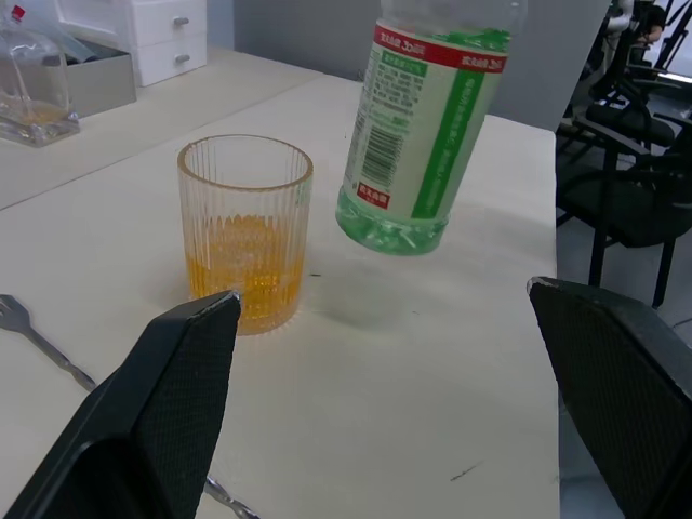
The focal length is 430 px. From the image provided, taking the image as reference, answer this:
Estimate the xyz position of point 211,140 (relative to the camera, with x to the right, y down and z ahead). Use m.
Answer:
(-0.074, -0.064, 0.235)

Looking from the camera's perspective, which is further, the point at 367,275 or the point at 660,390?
the point at 367,275

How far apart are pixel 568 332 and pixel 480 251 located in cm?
27.7

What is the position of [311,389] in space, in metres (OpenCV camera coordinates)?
(-0.018, 0.070, 0.223)

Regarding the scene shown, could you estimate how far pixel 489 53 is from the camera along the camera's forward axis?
0.183 metres

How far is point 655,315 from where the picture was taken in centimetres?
7.1

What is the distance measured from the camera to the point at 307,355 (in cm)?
24.1

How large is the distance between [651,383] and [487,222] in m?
0.348

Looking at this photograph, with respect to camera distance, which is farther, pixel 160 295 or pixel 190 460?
pixel 160 295

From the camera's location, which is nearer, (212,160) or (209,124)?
(212,160)

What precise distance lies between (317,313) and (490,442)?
4.80 inches

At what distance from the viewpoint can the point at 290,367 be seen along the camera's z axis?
9.16 inches

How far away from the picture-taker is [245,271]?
0.222 m

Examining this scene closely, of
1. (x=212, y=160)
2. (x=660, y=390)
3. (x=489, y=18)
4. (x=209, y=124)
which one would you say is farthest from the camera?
(x=209, y=124)

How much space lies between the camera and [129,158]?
0.399m

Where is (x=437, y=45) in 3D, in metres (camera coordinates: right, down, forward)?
(0.039, -0.089, 0.181)

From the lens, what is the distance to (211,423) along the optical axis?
0.079m

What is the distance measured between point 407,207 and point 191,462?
0.174 m

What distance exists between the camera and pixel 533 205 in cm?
43.6

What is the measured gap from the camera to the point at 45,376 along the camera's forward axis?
8.12 inches

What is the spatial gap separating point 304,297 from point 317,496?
126 millimetres

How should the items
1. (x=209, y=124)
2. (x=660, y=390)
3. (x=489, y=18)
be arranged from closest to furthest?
(x=660, y=390) < (x=489, y=18) < (x=209, y=124)
